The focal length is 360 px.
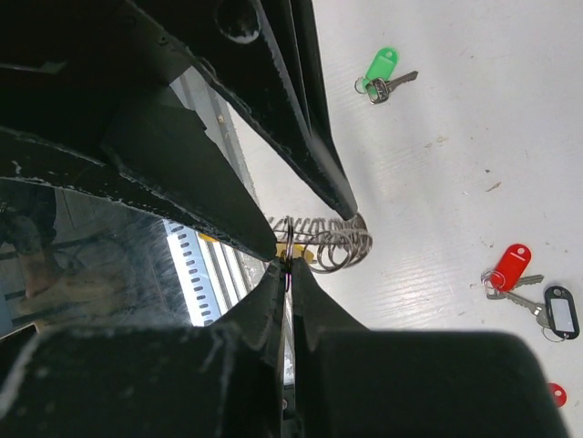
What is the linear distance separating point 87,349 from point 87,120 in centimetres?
7.4

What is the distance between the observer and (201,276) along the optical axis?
16.80 inches

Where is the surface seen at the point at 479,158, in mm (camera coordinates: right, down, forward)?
(181, -61, 341)

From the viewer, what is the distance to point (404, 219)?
0.362m

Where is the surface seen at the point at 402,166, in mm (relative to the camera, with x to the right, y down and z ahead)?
(111, -56, 360)

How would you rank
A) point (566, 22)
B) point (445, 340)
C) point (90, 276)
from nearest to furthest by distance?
1. point (445, 340)
2. point (566, 22)
3. point (90, 276)

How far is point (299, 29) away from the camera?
11.7 cm

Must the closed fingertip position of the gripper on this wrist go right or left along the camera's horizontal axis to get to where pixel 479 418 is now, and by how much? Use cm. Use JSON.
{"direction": "right", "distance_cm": 1.7}

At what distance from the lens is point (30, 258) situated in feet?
3.952

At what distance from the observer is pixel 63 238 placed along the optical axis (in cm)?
117.8

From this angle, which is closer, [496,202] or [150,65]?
[150,65]

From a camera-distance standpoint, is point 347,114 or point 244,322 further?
point 347,114

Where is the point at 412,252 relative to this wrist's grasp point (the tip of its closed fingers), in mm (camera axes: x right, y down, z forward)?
(123, 14, 212)

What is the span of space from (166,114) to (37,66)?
3.9 cm

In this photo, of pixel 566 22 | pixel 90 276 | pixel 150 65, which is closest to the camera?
pixel 150 65

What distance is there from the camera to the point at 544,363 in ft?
1.099

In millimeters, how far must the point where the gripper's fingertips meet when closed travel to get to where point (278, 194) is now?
251

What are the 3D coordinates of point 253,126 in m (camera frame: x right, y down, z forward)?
(-0.010, -0.024, 0.090)

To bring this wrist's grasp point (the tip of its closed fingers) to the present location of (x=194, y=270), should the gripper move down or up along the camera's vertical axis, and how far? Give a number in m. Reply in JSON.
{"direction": "down", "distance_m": 0.042}

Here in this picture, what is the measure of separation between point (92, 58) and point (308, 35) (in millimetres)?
66

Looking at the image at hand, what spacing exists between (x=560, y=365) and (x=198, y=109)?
1.513 ft

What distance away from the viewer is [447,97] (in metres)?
0.346

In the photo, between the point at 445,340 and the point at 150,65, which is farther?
the point at 150,65

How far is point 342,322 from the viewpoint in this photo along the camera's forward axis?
0.264 feet

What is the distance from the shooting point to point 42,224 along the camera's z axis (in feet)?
3.902

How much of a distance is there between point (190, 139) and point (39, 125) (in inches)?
2.08

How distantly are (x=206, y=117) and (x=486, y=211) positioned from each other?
1.048ft
